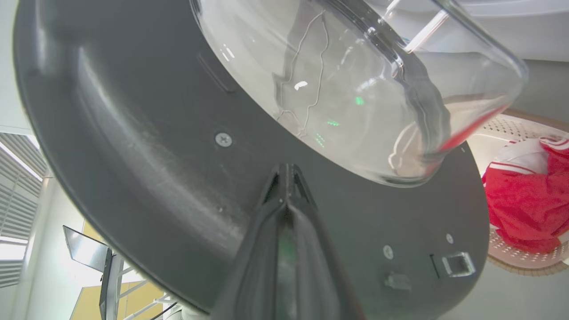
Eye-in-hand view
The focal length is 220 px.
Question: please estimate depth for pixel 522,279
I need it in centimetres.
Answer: around 40.7 centimetres

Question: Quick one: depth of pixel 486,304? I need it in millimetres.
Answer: around 446 millimetres

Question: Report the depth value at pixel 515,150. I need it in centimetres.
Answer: around 38.3 centimetres

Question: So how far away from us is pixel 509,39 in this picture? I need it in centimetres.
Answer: around 33.9 centimetres

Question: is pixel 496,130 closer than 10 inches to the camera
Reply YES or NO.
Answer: NO

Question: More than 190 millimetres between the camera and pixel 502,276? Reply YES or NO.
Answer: YES

